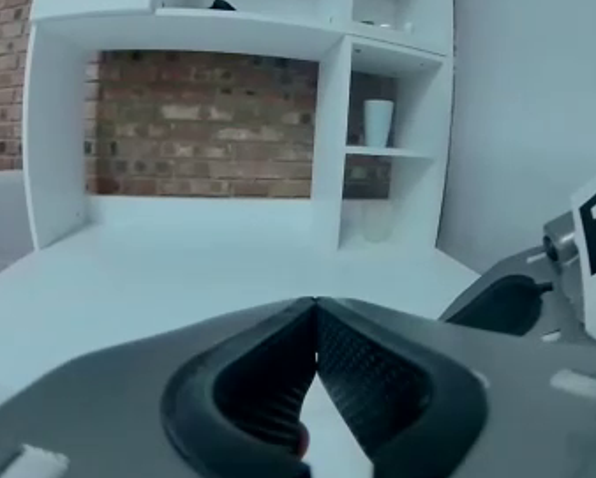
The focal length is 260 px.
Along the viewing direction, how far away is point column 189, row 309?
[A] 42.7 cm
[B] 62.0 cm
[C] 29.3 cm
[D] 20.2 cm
A
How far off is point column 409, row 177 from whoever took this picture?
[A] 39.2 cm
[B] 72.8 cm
B
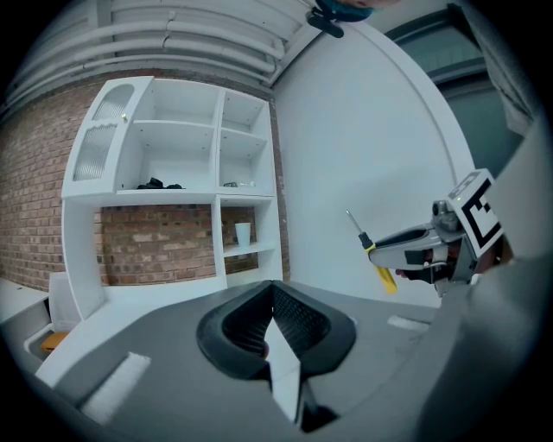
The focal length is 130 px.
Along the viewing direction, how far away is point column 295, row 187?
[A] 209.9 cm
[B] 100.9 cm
B
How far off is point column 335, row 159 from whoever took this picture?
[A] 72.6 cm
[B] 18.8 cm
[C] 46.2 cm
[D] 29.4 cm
A
